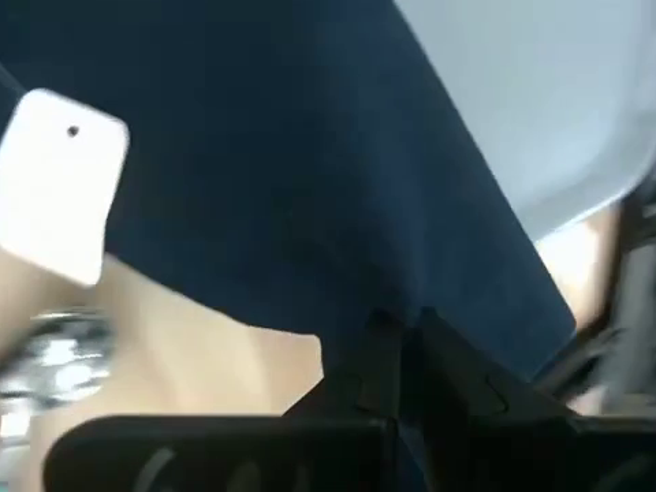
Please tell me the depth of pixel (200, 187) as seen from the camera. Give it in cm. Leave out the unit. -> 14
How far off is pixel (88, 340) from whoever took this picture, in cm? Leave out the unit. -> 18
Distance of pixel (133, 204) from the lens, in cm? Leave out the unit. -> 14
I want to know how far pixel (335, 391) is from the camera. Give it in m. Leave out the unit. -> 0.07
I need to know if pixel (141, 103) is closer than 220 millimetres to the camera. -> Yes
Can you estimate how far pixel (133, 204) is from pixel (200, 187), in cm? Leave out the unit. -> 2
